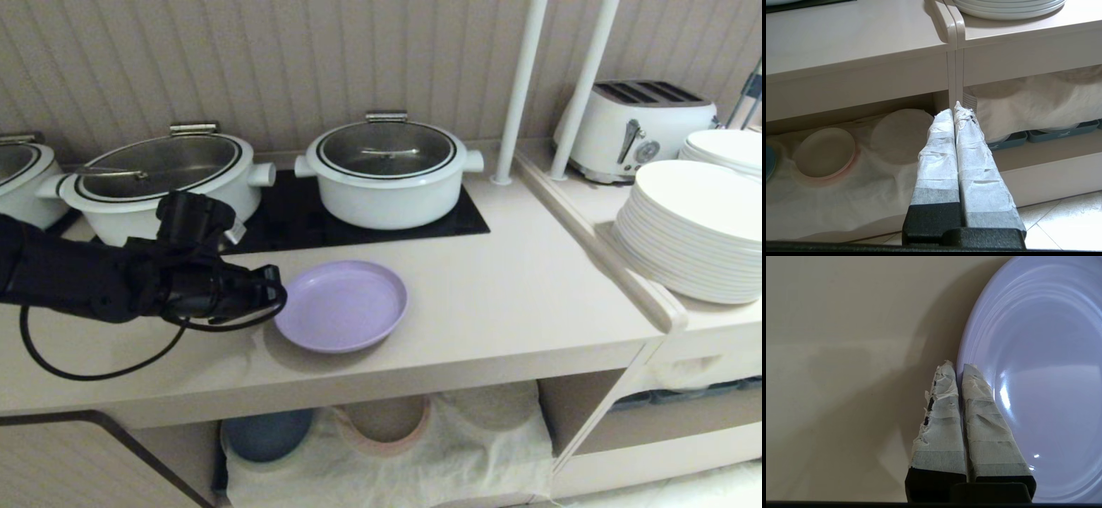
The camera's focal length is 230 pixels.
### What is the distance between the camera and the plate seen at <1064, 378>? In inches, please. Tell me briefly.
7.4 inches or so.

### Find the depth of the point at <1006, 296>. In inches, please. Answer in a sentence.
The depth is 6.4 inches.

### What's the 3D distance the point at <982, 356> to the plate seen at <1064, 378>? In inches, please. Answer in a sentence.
I get 3.2 inches.

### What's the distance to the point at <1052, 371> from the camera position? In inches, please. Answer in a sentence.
Its depth is about 7.3 inches.

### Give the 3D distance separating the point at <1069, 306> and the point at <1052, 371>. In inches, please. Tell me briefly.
approx 2.2 inches

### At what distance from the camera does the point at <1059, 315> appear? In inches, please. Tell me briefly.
Maybe 7.3 inches.

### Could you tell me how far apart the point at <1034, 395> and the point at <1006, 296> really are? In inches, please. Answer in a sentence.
I get 3.1 inches.

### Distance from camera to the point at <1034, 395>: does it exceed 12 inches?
Nope

